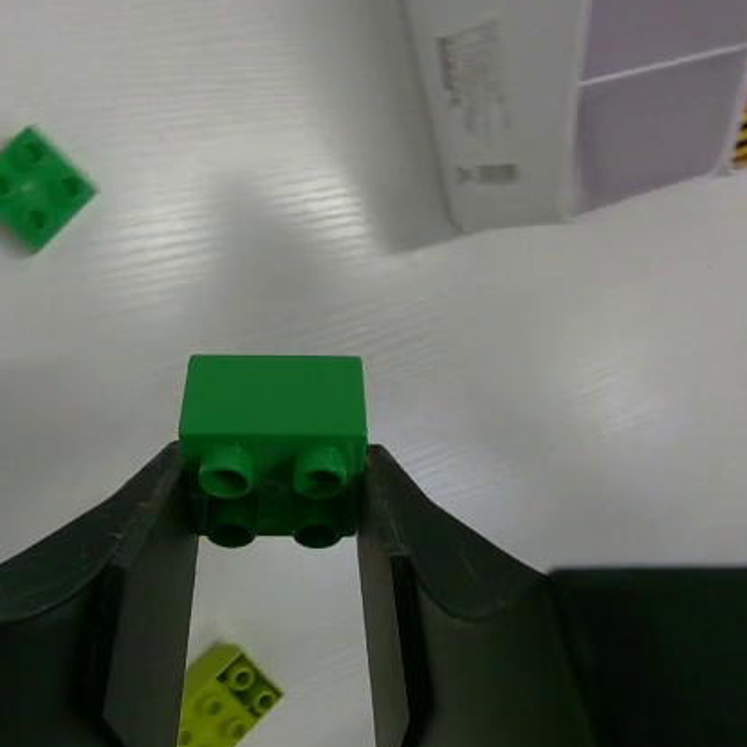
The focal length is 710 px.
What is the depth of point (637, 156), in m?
0.33
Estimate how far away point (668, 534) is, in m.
0.41
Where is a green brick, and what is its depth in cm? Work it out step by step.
Location: (273, 428)
Edges: (181, 451), (365, 451)
Size in pixels = 365 - 181 = 184 px
Physical size: about 3.1 cm
Distance from the camera = focal length * physical size / size in pixels = 710 * 3.1 / 184 = 12.0 cm
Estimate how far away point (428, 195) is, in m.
0.33
